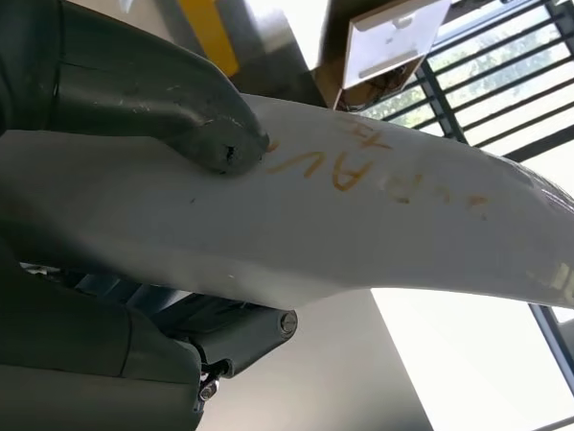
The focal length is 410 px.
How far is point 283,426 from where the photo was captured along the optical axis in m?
2.163

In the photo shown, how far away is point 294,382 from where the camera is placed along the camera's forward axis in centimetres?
215.4

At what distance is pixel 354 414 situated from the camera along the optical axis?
2.224 metres

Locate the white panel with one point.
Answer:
[388, 231]

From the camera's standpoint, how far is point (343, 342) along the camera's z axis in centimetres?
218.1

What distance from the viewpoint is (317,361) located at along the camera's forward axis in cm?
216.5
